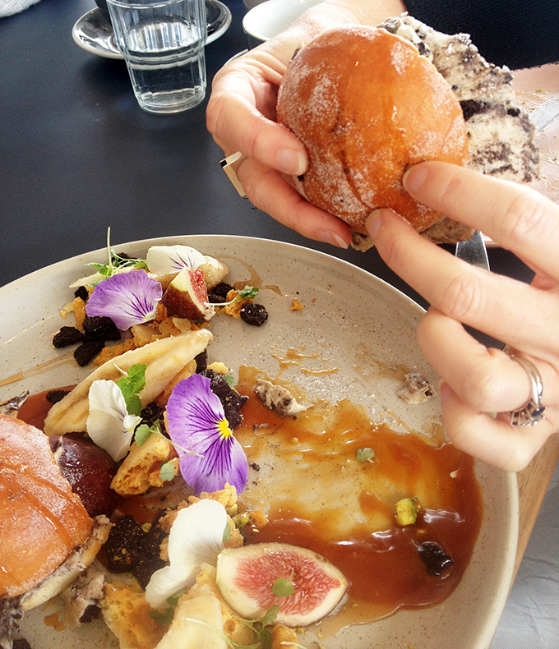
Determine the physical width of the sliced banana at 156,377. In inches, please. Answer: about 1.1 in
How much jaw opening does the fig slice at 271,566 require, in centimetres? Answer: about 3.1 cm
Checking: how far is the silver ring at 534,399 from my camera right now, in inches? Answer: about 9.2 in
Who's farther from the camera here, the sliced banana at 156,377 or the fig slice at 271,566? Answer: the sliced banana
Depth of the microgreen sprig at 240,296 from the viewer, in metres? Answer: about 0.362 m
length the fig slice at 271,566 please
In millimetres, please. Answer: about 51 mm
